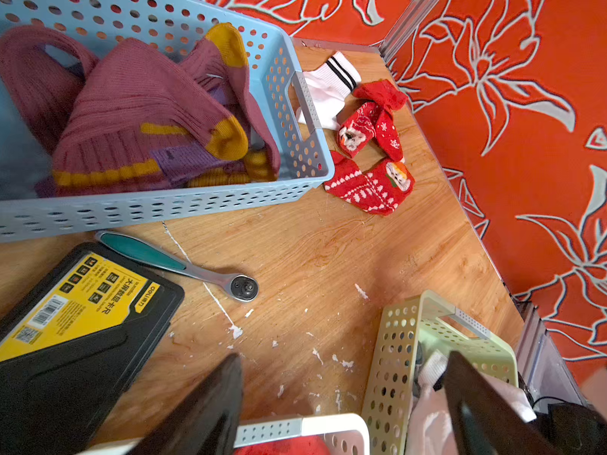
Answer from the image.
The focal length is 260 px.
1. What depth does the camera see the red sock at (377, 190) at? Report lengths in m. Leave out the unit.
0.438
2. What depth does the camera see the teal handle at (134, 248) at? Report lengths in m. Leave out the unit.
0.232
3. What depth does the camera see the yellow label at (86, 305) at? Report lengths in m. Leave out the unit.
0.194
4. What depth does the camera see the black case at (46, 395) at? Report lengths in m. Leave out the unit.
0.171
5. What would it take, sideways and vertically, for the arm to point at the black case at (46, 395)? Report lengths in m.
0.198 left and 0.087 down
6. How far must I translate sideways so my jaws align with the teal handle at (134, 248)? Report lengths in m.
0.189 left
7. Camera view: the yellow label at (86, 305) left or right of the gripper?
left
